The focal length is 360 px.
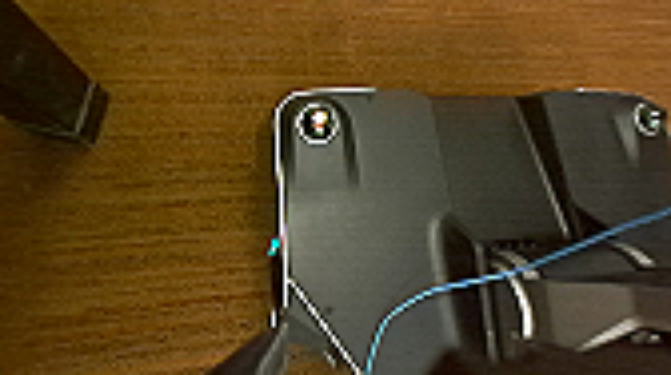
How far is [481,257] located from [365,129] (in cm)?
21.8

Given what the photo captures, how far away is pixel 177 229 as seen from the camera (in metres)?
0.71

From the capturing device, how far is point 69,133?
0.66m

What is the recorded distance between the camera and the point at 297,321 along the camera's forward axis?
42.4cm

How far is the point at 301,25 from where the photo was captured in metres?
0.81

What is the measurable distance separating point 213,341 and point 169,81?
53.2 cm

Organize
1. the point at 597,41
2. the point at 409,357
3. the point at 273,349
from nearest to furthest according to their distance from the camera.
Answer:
1. the point at 273,349
2. the point at 409,357
3. the point at 597,41

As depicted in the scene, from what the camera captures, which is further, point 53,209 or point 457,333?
point 53,209

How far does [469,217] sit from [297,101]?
11.41 inches

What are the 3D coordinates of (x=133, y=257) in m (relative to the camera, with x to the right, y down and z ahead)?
(-0.386, 0.134, 0.694)

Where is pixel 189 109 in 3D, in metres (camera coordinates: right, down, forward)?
(-0.305, -0.164, 0.759)

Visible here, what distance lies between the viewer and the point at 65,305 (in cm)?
66.6

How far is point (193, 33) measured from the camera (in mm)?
782

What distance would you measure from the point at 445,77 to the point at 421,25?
14.0 cm

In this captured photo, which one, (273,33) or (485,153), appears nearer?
(485,153)

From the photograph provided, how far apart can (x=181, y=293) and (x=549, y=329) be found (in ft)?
2.01

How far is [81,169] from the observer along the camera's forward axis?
27.88 inches

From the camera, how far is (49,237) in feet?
2.25

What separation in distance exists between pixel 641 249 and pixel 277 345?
2.034ft

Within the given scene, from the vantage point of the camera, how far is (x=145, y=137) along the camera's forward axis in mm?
740

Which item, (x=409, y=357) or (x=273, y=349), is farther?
(x=409, y=357)

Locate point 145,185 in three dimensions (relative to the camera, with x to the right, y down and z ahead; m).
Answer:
(-0.378, -0.005, 0.722)

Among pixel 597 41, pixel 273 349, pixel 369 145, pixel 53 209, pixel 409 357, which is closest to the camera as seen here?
pixel 273 349
